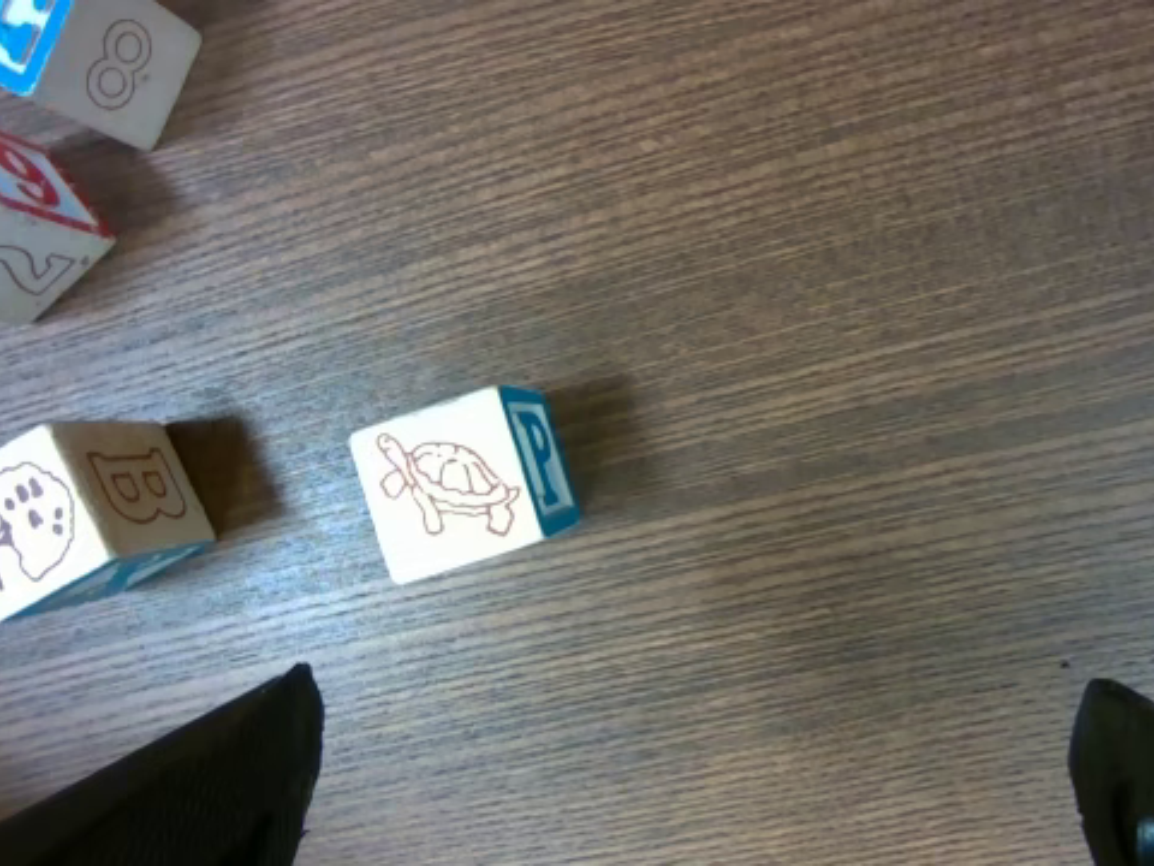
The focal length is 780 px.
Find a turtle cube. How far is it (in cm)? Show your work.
Position in the image: (460, 460)
Edges: (441, 405), (489, 556)
Size in pixels = sqrt((489 - 441)^2 + (556 - 405)^2) = 158 px
Physical size: about 2.9 cm
Depth = focal length * physical size / size in pixels = 780 * 2.9 / 158 = 14.3 cm
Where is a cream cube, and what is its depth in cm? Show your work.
Position in the image: (22, 239)
Edges: (25, 143), (25, 321)
Size in pixels = 321 - 143 = 178 px
Physical size: about 3.9 cm
Depth = focal length * physical size / size in pixels = 780 * 3.9 / 178 = 17.1 cm
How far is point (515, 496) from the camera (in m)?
0.141
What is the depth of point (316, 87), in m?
0.176
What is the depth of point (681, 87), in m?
0.168
